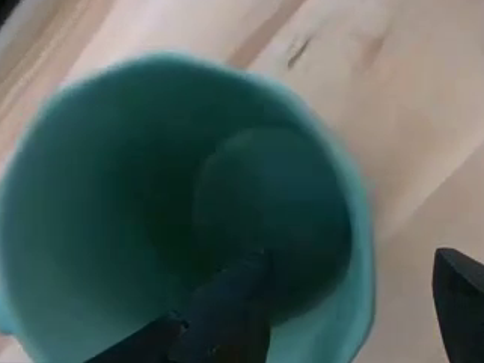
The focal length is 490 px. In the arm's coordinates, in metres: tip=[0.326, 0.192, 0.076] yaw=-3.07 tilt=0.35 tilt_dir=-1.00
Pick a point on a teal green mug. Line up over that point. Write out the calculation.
Teal green mug: at (103, 262)
Going straight down, the gripper lands at: (379, 225)
Offset right in the picture ≈ -0.077 m
Offset up in the picture ≈ -0.005 m
Picture right, in the arm's axes = (cos(yaw), sin(yaw)) = (cos(-3.07), sin(-3.07)) = (-0.997, -0.072)
Picture up, in the arm's axes = (-sin(yaw), cos(yaw)) = (0.072, -0.997)
Move = offset right * picture right + offset up * picture up = -0.077 * (-0.997, -0.072) + (-0.005) * (0.072, -0.997) = (0.076, 0.011) m
Target = tip + move = (0.326, 0.192) + (0.076, 0.011) = (0.402, 0.203) m
Distance to move = sqrt(0.076^2 + 0.011^2) = 0.077 m
Already lined up (within 0.02 m)? 0.077 >= 0.02, so no
